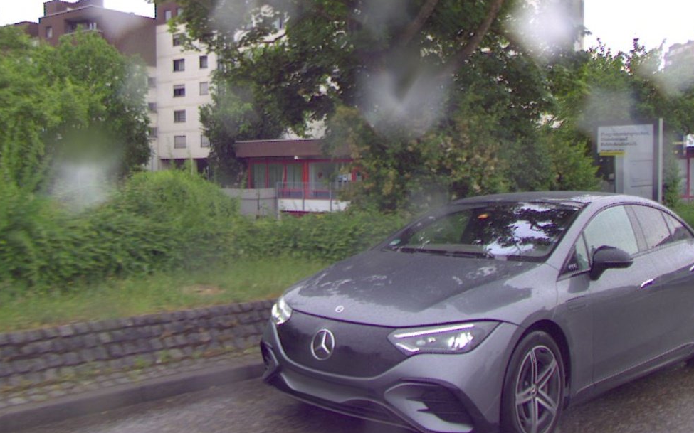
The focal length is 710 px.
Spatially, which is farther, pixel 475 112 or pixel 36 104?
pixel 36 104

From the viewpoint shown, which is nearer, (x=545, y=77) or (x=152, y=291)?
(x=152, y=291)

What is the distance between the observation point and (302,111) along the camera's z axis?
1522cm

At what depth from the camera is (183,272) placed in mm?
7947

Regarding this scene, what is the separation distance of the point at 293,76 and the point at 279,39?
3.29 feet

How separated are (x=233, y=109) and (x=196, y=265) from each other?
137 feet

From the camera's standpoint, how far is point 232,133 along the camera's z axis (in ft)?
163

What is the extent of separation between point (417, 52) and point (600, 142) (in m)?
5.95

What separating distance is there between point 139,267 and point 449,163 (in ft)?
16.1

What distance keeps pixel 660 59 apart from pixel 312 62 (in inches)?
375

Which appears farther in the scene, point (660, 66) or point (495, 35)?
point (660, 66)

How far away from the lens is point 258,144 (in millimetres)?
48985

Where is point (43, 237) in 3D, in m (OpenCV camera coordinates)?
(-3.07, 0.22, 6.87)

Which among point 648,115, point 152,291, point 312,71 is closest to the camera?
point 152,291

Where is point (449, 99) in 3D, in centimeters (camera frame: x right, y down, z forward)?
(164, -186, 1178)

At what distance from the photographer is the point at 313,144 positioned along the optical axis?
11.9m

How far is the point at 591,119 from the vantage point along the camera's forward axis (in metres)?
18.2

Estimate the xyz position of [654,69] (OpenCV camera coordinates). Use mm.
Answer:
(7337, -3439, 17940)

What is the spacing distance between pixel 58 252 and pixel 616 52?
53.2 feet

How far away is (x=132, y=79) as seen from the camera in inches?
1861

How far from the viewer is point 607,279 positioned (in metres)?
5.03

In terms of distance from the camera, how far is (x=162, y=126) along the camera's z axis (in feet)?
252

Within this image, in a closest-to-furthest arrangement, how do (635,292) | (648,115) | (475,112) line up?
(635,292) < (475,112) < (648,115)
